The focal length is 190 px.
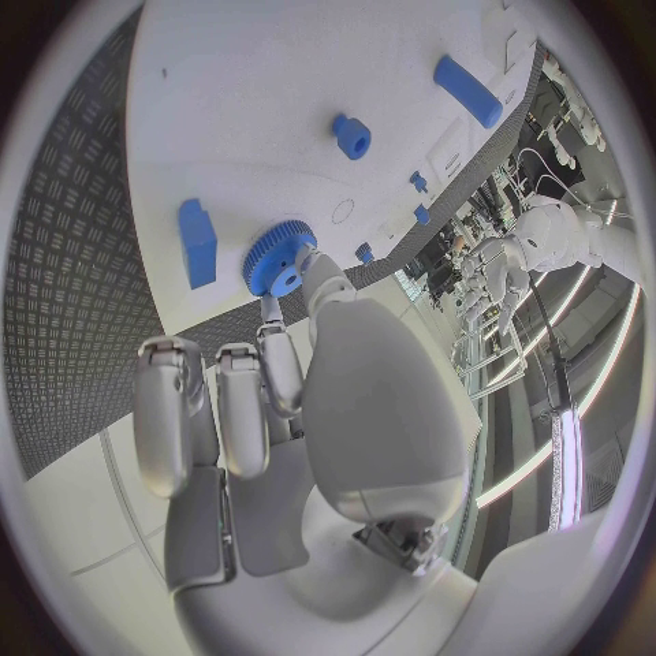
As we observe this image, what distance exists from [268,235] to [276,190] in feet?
0.083

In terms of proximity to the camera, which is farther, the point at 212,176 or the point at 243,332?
the point at 243,332

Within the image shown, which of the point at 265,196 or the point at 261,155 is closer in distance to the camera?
the point at 261,155

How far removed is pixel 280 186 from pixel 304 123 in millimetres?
31

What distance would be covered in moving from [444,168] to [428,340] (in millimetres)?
1224

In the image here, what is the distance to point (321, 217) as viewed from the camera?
0.135 metres

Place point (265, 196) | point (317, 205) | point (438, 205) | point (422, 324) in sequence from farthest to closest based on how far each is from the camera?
point (422, 324)
point (438, 205)
point (317, 205)
point (265, 196)

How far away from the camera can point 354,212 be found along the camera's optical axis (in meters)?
0.157

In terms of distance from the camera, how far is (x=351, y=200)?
0.138 m

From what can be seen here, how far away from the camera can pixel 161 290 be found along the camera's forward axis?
83mm

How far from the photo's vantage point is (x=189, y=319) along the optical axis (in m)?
0.122

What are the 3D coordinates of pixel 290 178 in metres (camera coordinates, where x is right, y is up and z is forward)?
(-0.017, 0.064, 0.087)

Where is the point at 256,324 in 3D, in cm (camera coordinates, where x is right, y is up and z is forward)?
(-8.4, 0.3, 22.8)

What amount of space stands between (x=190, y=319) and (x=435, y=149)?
0.853ft

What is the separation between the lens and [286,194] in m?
0.095

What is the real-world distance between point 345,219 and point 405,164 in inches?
2.83

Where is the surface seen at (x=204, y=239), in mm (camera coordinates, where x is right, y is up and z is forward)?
(-42, 25, 56)

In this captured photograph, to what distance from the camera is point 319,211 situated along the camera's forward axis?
0.415 feet

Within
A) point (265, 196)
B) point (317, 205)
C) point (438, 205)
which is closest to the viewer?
point (265, 196)

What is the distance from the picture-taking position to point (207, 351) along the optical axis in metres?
0.196

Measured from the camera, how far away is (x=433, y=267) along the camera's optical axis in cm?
163.8

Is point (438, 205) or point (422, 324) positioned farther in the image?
point (422, 324)
